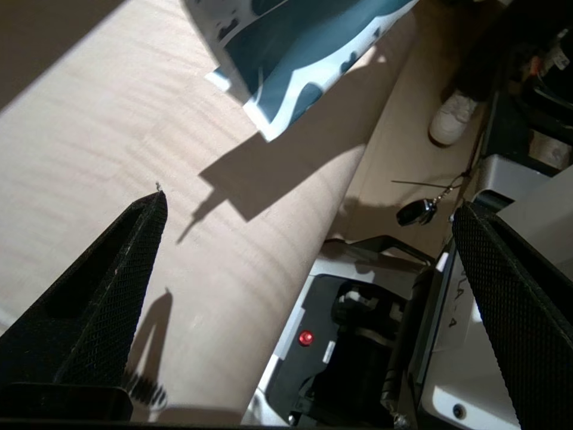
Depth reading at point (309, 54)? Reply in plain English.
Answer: The range from the camera to point (309, 54) is 13.3 centimetres.
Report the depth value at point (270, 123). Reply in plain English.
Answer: The depth of point (270, 123) is 13.3 centimetres.
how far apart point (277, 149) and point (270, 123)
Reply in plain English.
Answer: The distance separating point (277, 149) and point (270, 123) is roughly 13.1 centimetres.
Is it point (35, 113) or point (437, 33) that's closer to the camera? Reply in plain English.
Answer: In the depth comparison of point (35, 113) and point (437, 33), the closer one is point (35, 113).
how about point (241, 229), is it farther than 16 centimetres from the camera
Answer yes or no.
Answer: yes
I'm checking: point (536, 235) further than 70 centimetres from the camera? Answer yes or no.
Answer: no
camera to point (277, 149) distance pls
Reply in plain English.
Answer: Along the camera's viewing axis, point (277, 149) is 26.3 centimetres out.
